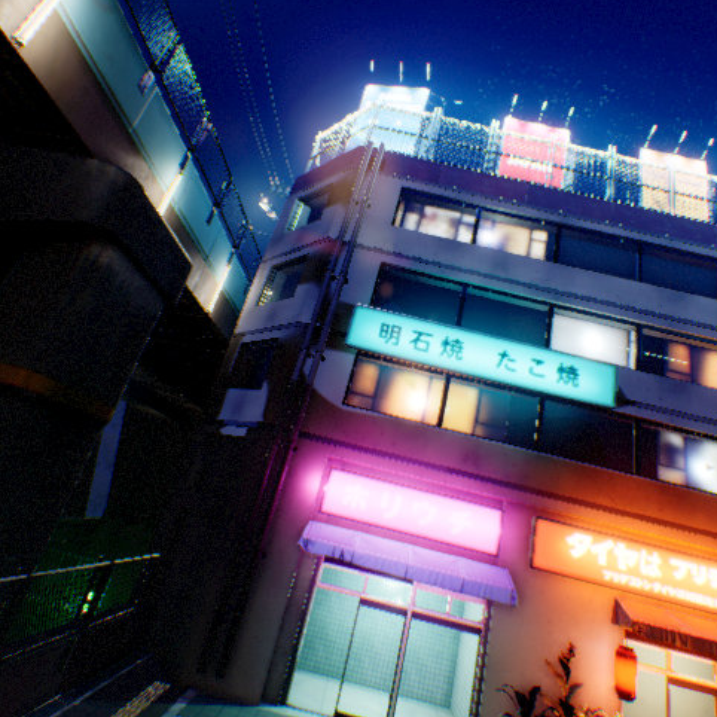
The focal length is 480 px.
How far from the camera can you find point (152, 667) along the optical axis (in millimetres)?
12005

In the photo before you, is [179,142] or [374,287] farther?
[374,287]

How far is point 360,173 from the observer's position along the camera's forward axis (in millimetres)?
15215

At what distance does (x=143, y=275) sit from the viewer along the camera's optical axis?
11124 millimetres

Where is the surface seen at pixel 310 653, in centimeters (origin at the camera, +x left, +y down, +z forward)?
(131, 824, 1452)

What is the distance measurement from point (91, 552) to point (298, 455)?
99.1 feet

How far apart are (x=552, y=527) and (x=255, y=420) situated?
27.3 feet

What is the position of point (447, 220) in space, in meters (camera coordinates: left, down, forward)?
(-3.05, -4.80, 15.79)

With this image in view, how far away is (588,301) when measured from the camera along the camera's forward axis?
14176 millimetres

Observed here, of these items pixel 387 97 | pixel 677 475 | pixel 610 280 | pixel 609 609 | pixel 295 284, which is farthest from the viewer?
pixel 387 97

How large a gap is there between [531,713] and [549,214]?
44.6 ft

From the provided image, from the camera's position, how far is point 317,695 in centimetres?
1263

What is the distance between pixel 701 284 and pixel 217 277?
16.6 m

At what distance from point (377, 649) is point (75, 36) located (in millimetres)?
16250

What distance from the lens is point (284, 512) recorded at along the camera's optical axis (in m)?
12.4

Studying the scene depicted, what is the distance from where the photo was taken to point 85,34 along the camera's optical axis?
841 cm

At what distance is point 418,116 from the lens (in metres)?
16.7

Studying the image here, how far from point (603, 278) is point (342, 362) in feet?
28.3

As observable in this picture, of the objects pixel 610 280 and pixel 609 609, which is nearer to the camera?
pixel 609 609

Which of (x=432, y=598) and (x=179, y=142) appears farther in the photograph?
(x=432, y=598)

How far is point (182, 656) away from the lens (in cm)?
1169

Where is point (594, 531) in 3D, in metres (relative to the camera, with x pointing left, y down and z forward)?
(-6.07, 4.37, 12.29)

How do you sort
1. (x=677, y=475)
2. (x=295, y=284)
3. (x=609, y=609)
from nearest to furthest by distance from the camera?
1. (x=609, y=609)
2. (x=677, y=475)
3. (x=295, y=284)
